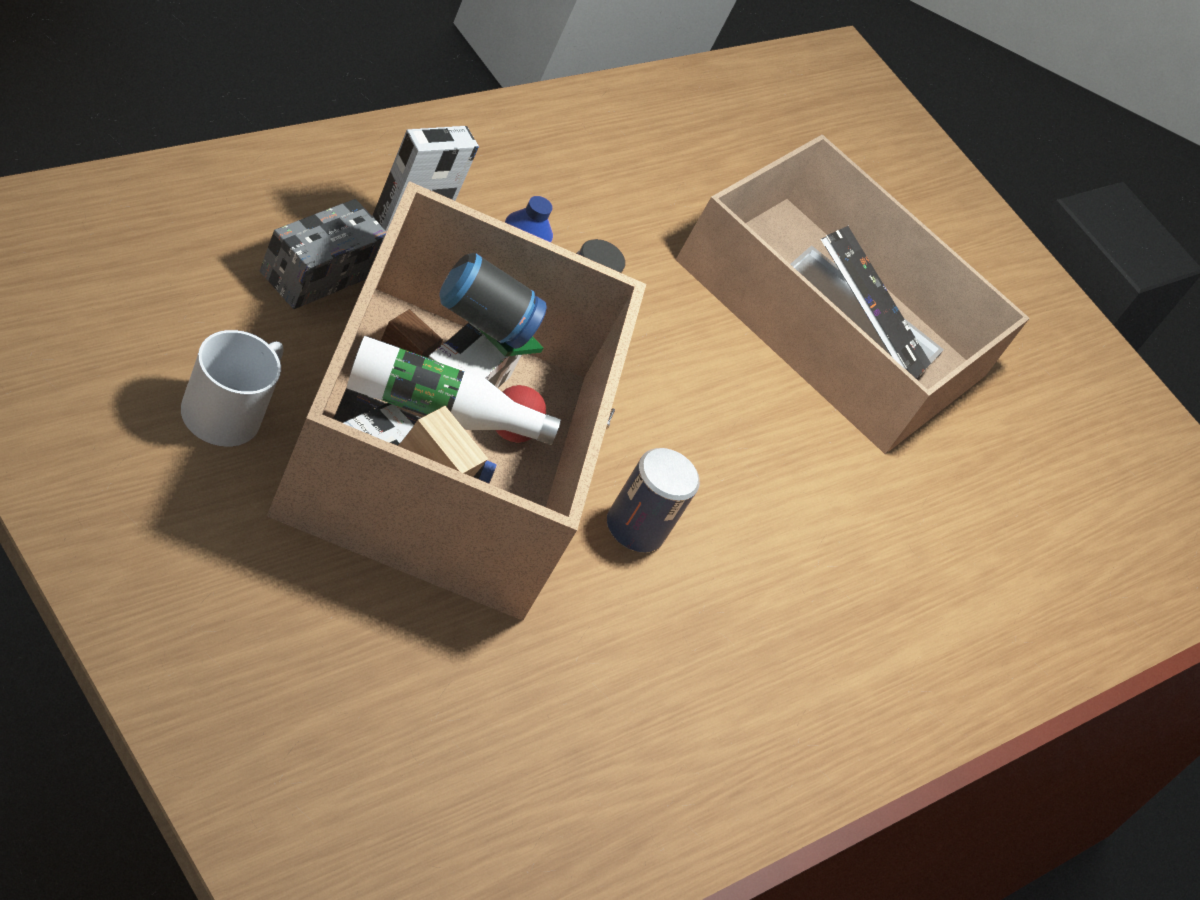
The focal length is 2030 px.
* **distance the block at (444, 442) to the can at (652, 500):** 0.27 metres
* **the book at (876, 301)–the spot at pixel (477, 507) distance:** 0.75 metres
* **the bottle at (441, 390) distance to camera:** 2.18 metres
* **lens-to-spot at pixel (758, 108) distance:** 2.97 metres
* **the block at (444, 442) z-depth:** 2.13 metres
